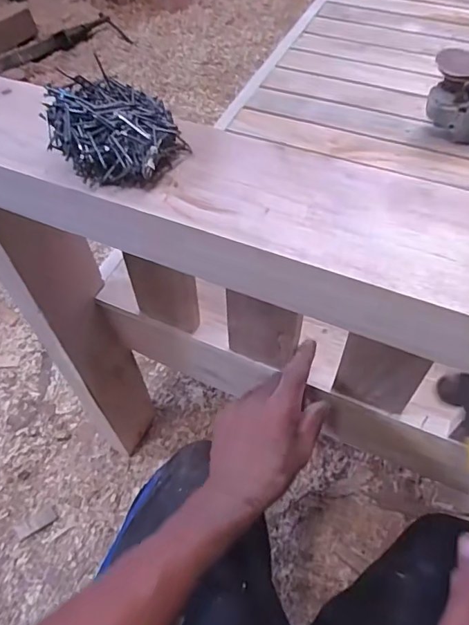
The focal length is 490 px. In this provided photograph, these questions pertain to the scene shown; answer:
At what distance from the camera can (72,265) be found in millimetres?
547

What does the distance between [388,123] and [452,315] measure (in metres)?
0.672

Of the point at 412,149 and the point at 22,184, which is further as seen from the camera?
the point at 412,149

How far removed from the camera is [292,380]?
467 mm

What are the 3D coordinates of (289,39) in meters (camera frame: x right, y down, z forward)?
(0.117, -0.580, 1.029)

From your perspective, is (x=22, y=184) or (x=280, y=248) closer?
(x=280, y=248)

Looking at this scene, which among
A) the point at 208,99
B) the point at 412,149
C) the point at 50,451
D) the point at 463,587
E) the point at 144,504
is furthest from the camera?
the point at 208,99

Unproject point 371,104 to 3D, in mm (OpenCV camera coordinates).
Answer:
(240, -367, 855)

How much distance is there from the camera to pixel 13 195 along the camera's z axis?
353 millimetres

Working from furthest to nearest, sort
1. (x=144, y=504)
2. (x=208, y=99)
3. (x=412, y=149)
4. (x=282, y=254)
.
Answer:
(x=208, y=99), (x=412, y=149), (x=144, y=504), (x=282, y=254)

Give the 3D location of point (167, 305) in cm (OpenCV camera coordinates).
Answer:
(-7.5, -0.8, 54.1)

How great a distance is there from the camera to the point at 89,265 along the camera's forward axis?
576 mm

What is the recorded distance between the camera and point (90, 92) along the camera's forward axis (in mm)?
315

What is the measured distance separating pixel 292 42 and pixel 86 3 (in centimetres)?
137.8

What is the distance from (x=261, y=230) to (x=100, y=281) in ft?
1.213

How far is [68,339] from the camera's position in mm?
586

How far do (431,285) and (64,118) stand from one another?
24.0cm

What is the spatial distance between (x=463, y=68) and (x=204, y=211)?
0.610 metres

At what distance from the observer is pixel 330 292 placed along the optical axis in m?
0.272

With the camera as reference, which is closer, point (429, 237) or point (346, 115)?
point (429, 237)

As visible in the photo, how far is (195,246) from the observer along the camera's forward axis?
0.296 m

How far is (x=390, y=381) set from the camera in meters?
0.446

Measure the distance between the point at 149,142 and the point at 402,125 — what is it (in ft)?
2.110
